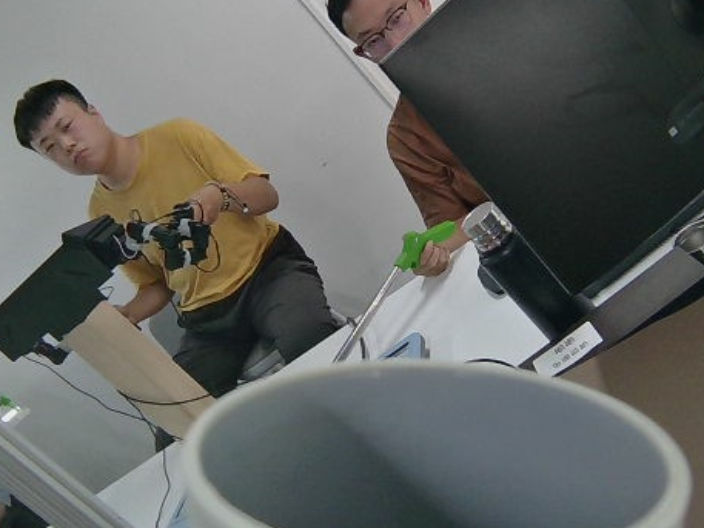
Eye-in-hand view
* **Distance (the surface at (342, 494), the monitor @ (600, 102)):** 60.3cm
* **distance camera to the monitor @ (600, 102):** 67.3cm
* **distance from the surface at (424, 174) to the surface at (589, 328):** 91.8cm
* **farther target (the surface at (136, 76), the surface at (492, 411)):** the surface at (136, 76)
